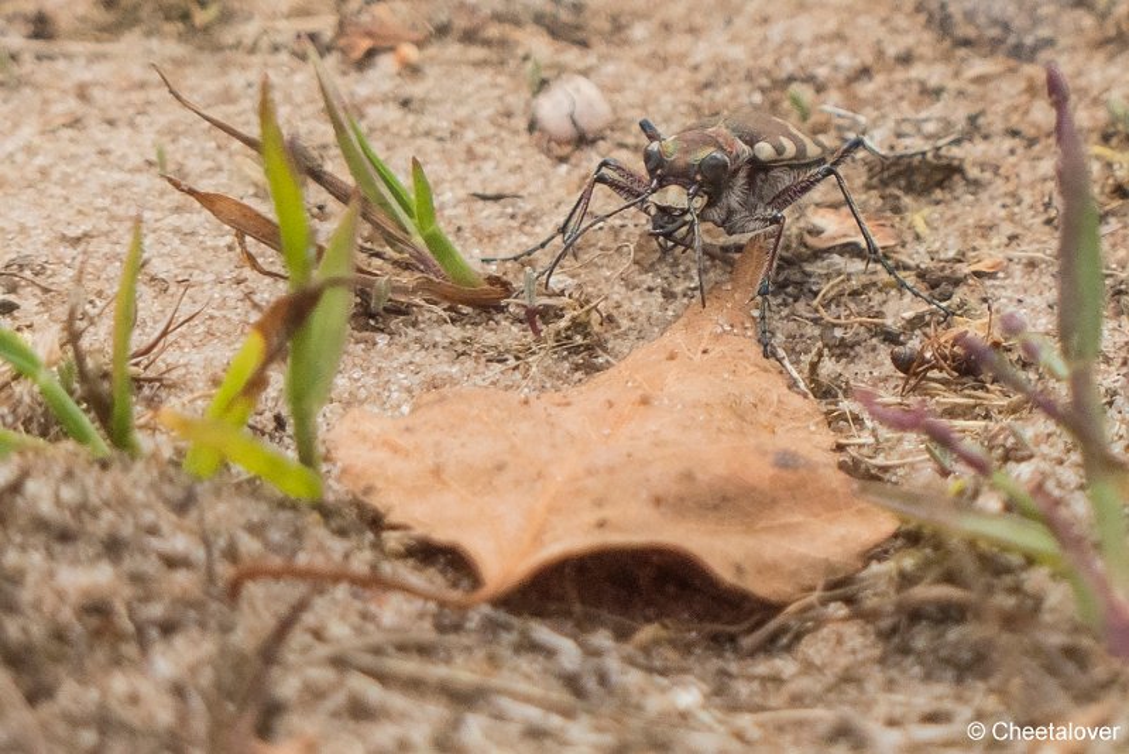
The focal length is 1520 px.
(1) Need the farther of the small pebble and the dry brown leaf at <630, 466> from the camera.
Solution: The small pebble is deeper.
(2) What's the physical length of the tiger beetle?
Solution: Looks like 1.5 centimeters.
